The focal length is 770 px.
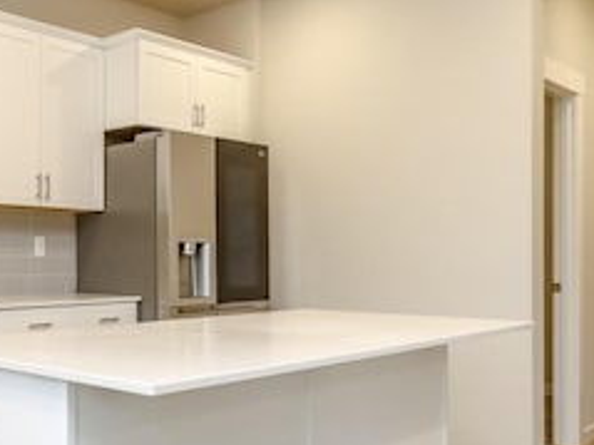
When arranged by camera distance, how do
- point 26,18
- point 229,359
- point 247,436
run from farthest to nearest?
point 26,18
point 247,436
point 229,359

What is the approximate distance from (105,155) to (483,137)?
1914 millimetres

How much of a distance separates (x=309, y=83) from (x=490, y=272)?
4.96 feet

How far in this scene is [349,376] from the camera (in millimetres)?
2279

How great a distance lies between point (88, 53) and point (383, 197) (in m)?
1.77

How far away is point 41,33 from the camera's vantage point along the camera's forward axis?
376cm

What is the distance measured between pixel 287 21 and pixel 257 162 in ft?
2.96

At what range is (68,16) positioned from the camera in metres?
4.35

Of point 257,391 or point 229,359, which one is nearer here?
point 229,359

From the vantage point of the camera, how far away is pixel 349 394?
2266 millimetres

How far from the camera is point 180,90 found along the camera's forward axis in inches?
166

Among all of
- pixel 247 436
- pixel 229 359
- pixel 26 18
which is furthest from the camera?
pixel 26 18

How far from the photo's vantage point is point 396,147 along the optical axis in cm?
429

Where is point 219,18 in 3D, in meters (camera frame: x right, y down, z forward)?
(-0.53, -1.31, 5.04)

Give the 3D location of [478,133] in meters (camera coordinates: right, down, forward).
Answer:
(0.84, -0.43, 4.03)

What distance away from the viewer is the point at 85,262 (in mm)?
4185

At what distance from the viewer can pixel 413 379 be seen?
8.56ft

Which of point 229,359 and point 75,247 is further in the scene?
point 75,247

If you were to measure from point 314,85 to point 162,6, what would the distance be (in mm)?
1189

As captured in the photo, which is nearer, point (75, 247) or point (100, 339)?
point (100, 339)

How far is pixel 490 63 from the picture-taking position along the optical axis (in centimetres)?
402

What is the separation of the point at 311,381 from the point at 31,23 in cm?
253

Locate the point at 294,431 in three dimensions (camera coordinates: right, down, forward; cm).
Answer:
(-1, 55, 203)
